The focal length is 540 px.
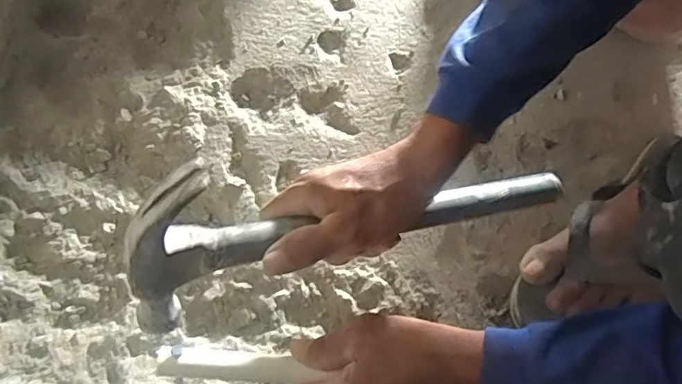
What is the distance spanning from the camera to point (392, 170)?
0.350 m

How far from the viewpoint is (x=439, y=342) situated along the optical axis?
1.165 ft

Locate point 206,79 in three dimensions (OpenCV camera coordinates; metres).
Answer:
(-0.139, -0.116, 0.554)

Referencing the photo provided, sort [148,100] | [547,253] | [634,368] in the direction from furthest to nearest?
[148,100] → [547,253] → [634,368]

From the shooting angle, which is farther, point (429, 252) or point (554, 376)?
point (429, 252)

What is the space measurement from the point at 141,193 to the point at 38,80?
0.490 feet

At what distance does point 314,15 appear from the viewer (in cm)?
57.5

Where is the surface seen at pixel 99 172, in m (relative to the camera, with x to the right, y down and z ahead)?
(-0.240, -0.020, 0.535)

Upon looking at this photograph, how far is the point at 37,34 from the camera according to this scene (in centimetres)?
53.9

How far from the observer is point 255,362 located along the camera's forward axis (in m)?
0.390

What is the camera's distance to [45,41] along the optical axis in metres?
0.539

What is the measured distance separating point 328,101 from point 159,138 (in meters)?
0.174

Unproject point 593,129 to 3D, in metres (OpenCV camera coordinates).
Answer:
(0.262, -0.065, 0.559)

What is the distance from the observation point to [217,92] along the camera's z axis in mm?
550

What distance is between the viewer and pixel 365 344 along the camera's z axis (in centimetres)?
36.6

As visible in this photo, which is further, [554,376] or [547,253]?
[547,253]

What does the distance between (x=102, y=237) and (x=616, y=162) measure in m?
0.519

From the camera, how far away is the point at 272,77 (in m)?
0.559

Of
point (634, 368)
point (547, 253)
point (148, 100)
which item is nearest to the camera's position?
point (634, 368)

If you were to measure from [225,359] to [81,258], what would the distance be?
0.208 metres

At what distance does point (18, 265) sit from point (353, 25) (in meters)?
0.404

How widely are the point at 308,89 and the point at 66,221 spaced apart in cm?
26.9

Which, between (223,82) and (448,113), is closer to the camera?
(448,113)
